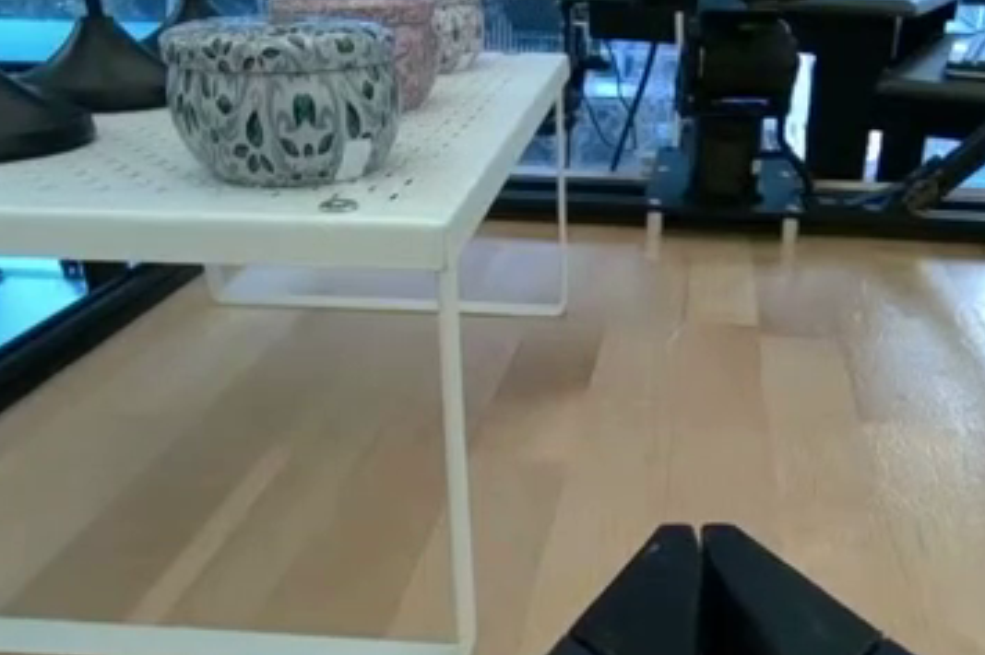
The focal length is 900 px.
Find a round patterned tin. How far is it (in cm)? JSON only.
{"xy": [283, 89], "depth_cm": 22.6}
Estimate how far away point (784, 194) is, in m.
0.725
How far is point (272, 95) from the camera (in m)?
0.226
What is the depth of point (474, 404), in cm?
45.8
